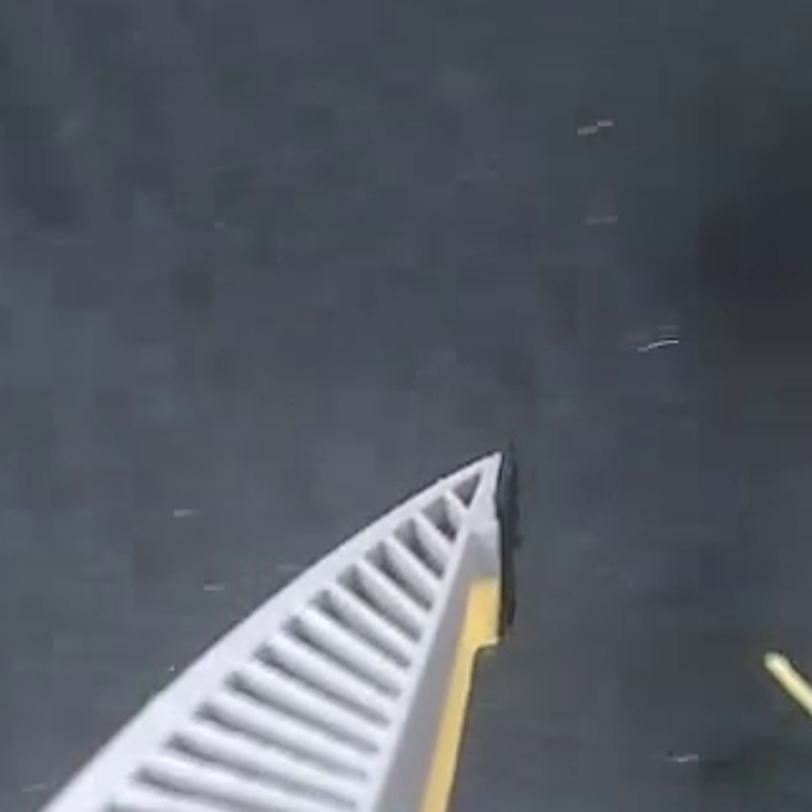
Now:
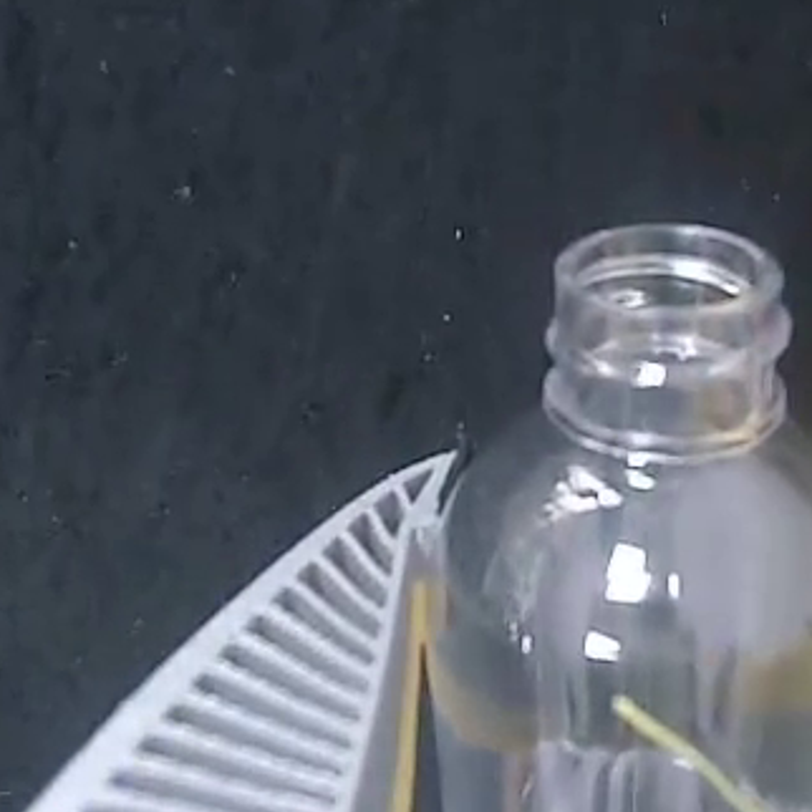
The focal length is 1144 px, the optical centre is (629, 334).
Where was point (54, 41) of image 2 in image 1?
[117, 12]
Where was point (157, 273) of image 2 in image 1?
[293, 236]
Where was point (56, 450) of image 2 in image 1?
[248, 435]
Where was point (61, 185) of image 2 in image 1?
[171, 166]
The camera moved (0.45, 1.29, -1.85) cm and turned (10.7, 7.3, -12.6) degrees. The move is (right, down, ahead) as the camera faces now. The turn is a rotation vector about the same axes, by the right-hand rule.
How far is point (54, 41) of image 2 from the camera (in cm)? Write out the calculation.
Match in image 1: (117, 12)
Lens distortion: small
With the camera's turn undone = (117, 12) rotated by (-10.7, -7.3, 12.6) degrees = (22, 99)
Disparity in y = 99 - 41 = 58 px
Pixels from centre = 99 - 334 = -235 px
Depth = (focal length · move down - pixels from centre · move ahead) / disparity = (1144 · 1.29 - (-235) · (-1.85)) / 58 = (1475.76 - 434.75) / 58 = 1041.01 / 58 = 17.9 cm
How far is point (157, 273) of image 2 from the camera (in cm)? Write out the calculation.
Match in image 1: (293, 236)
Lens distortion: small
With the camera's turn undone = (293, 236) rotated by (-10.7, -7.3, 12.6) degrees = (138, 359)
Disparity in y = 359 - 273 = 86 px
Pixels from centre = 359 - 334 = 25 px
Depth = (focal length · move down - pixels from centre · move ahead) / disparity = (1144 · 1.29 - 25 · (-1.85)) / 86 = (1475.76 - (-46.25)) / 86 = 1522.01 / 86 = 17.7 cm
